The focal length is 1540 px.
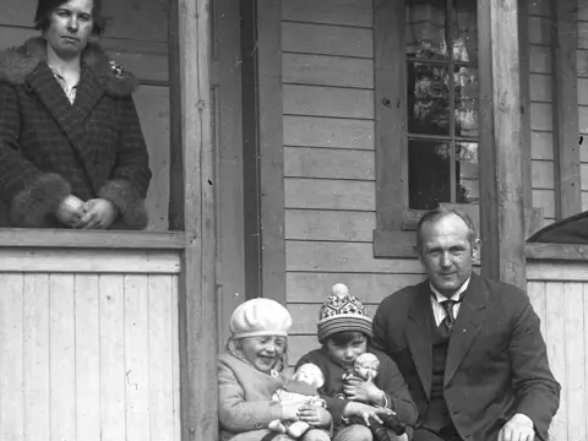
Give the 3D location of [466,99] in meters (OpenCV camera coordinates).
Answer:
(0.93, -0.65, 8.30)

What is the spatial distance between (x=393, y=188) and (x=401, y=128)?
32 centimetres

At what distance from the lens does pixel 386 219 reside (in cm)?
788

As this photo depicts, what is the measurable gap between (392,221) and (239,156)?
87 centimetres

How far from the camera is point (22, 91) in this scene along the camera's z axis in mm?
5946

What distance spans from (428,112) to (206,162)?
8.64 ft

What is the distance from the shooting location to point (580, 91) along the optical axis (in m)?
8.47

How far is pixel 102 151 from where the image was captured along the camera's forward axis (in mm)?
6018

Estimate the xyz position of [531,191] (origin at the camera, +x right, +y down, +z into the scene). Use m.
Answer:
(1.27, -0.16, 8.24)

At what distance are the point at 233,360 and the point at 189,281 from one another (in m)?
0.36

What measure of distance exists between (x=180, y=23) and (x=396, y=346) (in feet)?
5.09

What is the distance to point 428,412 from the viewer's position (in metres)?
6.06

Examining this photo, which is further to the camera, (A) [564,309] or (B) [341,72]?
(B) [341,72]

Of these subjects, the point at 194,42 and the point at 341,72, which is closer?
the point at 194,42

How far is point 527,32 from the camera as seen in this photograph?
8.35 metres

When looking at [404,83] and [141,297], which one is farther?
[404,83]

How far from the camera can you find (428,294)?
6222 mm

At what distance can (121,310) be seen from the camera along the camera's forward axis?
18.4ft

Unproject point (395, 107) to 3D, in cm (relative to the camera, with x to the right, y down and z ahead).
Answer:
(52, -58, 798)

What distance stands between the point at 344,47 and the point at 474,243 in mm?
1787

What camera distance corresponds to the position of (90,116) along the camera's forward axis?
19.7 ft
